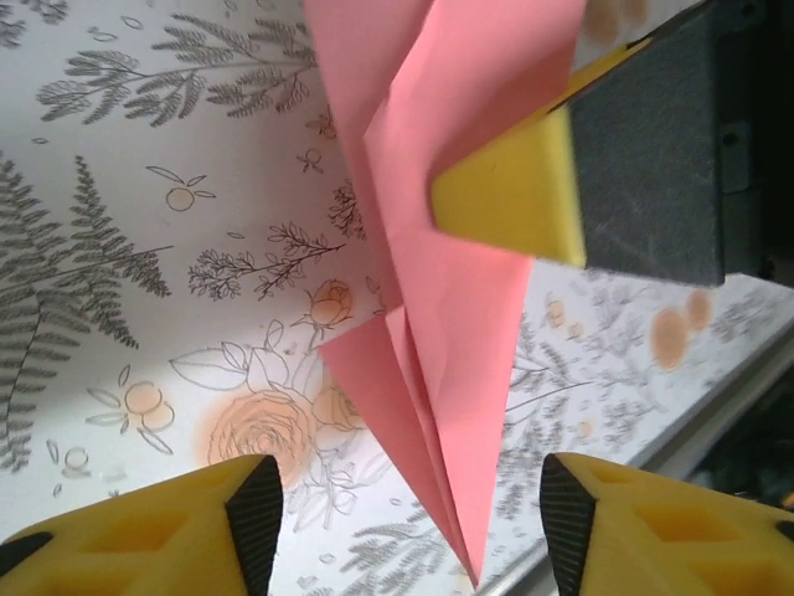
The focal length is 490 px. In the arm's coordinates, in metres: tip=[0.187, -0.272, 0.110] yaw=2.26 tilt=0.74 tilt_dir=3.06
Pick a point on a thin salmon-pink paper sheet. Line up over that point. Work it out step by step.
Thin salmon-pink paper sheet: pixel (428, 77)
Spot straight below the gripper: (266, 407)
Error right in the image ≈ 0.016 m
Error up in the image ≈ 0.090 m
Image right, in the arm's axes = (cos(yaw), sin(yaw)) = (cos(2.26), sin(2.26)) = (-0.636, 0.772)
Image up, in the arm's axes = (-sin(yaw), cos(yaw)) = (-0.772, -0.636)
Move = error right · image right + error up · image up = 0.016 · (-0.636, 0.772) + 0.090 · (-0.772, -0.636) = (-0.080, -0.045) m
Goal = tip + move = (0.187, -0.272) + (-0.080, -0.045) = (0.107, -0.317) m
Length of the move = √((-0.080)² + (-0.045)²) = 0.092 m
Lined up before moving (within 0.02 m)? 0.092 ≥ 0.02, so no
